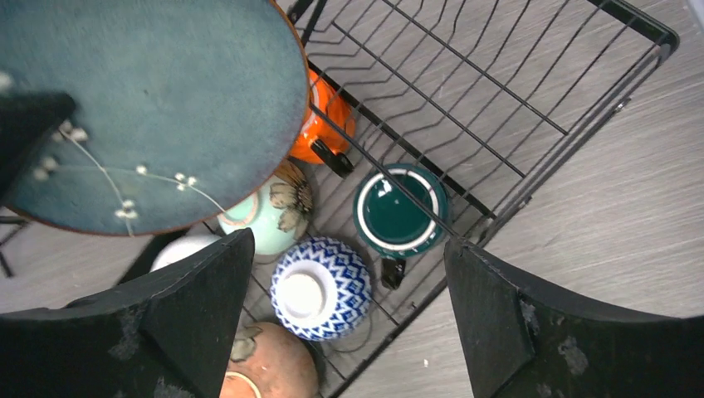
Judging by the camera view, is the dark teal mug at pixel 398,209 within 0.3 metres of the gripper's fingertips, straight-line?
Answer:
yes
Measured from the orange mug at pixel 320,124, is the dark teal mug at pixel 398,209 up or down in the camera frame?
Answer:
down
Which sideways move, left or right, lines the gripper up with the orange mug at pixel 320,124?
Answer:
left
